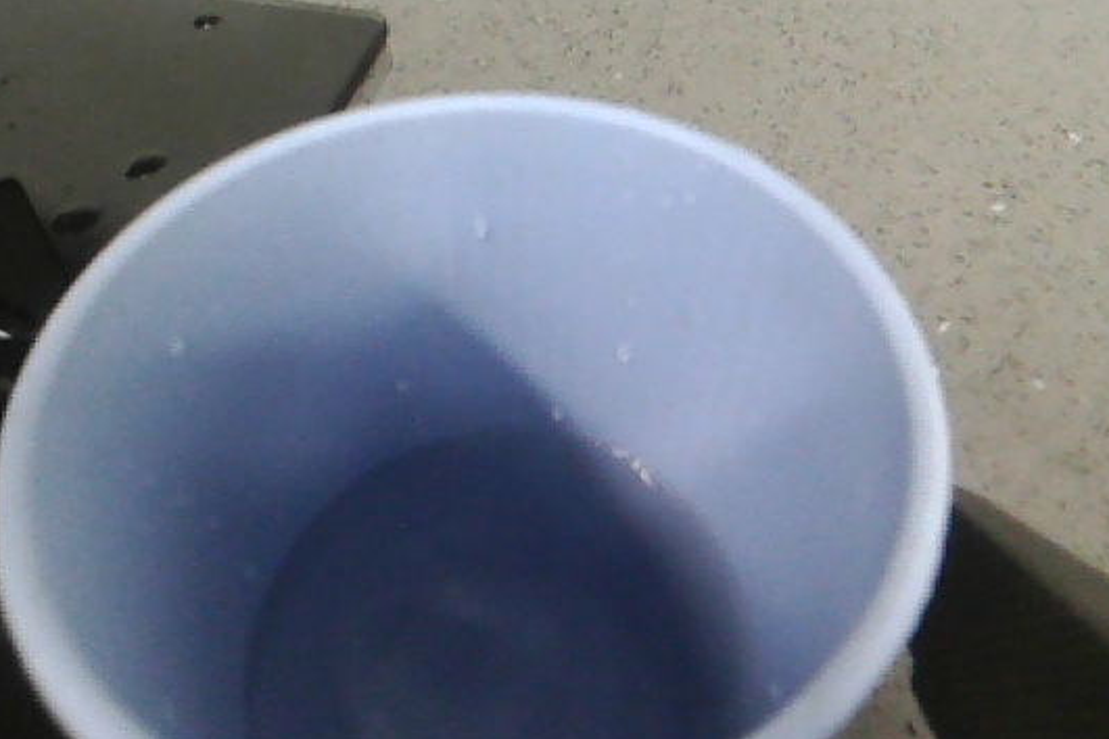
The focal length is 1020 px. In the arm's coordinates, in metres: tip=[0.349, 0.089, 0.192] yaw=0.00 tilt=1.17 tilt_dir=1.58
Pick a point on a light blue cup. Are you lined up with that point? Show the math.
Light blue cup: at (539, 347)
Where the gripper would land if it went straight down: (551, 679)
Gap right in the picture ≈ 0.001 m
Gap up in the picture ≈ 0.032 m
Picture right, in the arm's axes = (cos(yaw), sin(yaw)) = (cos(0.00), sin(0.00)) = (1.000, 0.000)
Picture up, in the arm's axes = (-sin(yaw), cos(yaw)) = (0.000, 1.000)
Move = gap right × picture right + gap up × picture up = 0.001 × (1.000, 0.000) + 0.032 × (0.000, 1.000) = (0.001, 0.032) m
Target = tip + move = (0.349, 0.089) + (0.001, 0.032) = (0.350, 0.121) m
Length of the move = √(0.001² + 0.032²) = 0.032 m
Lined up (within 0.02 m)? 0.032 ≥ 0.02, so no
